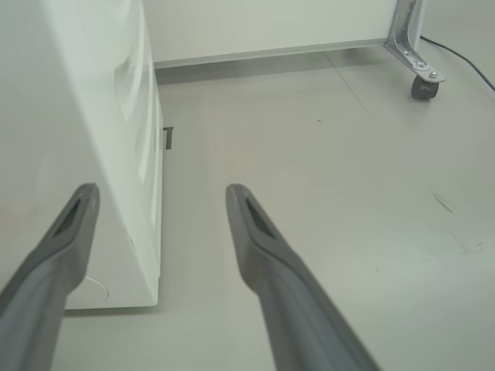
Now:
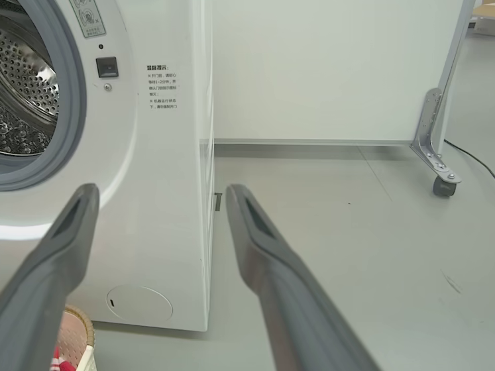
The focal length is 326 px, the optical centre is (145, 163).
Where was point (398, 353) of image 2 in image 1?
[387, 295]
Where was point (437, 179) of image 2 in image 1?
[417, 80]
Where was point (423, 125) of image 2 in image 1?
[399, 17]
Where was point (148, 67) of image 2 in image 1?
out of view
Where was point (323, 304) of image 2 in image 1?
on the gripper
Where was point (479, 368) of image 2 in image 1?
[482, 300]
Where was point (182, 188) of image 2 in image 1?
[61, 132]
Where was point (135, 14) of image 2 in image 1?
out of view
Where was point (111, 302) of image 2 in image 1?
hidden
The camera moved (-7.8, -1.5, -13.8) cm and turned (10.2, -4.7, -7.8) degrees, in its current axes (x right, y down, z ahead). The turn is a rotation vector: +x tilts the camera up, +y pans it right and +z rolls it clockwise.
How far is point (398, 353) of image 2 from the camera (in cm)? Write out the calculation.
Same point in image 1: (387, 295)
Lens distortion: too large to triangulate
Depth by eye ≈ 46.5 cm
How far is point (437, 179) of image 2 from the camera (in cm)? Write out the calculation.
Same point in image 1: (417, 80)
Lens distortion: too large to triangulate
Depth by eye ≈ 74.5 cm
